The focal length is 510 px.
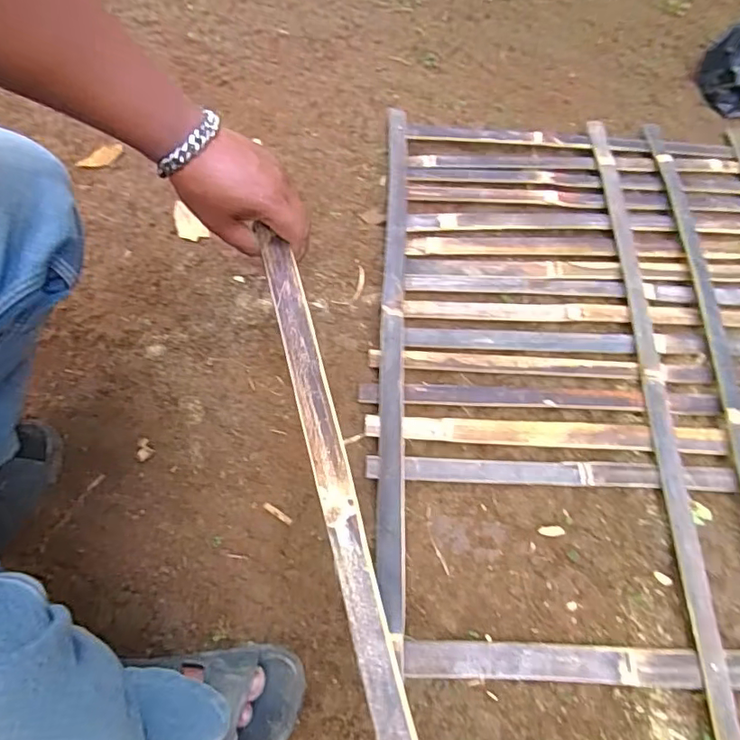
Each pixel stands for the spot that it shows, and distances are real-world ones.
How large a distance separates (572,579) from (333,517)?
34.7 centimetres

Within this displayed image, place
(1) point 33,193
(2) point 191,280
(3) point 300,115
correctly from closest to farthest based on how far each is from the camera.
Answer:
(1) point 33,193
(2) point 191,280
(3) point 300,115

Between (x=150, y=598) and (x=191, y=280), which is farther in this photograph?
(x=191, y=280)

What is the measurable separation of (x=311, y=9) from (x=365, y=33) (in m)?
0.146

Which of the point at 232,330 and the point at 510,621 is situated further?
the point at 232,330

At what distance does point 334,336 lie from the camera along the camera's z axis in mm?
728

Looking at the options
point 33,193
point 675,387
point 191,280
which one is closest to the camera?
point 33,193

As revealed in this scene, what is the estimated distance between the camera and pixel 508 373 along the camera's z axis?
684 mm

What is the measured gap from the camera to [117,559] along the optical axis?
23.95 inches

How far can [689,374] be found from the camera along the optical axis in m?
0.672

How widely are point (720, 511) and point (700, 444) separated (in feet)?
0.275

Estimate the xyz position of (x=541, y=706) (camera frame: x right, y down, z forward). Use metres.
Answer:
(0.184, 0.358, 0.519)

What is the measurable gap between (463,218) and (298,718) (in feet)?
2.303

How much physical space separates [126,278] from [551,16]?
38.51 inches

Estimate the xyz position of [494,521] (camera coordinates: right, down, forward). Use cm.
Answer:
(15.3, 18.6, 60.6)

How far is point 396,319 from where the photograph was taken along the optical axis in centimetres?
70.3

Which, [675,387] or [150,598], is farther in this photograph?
[675,387]

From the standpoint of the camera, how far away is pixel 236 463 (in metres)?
0.653

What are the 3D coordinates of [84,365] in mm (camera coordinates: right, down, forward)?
(-396, -4, 739)

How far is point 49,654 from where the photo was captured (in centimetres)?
21.4

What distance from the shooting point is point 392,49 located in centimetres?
100.6

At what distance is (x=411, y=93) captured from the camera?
3.133 ft

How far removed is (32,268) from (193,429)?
0.864 feet
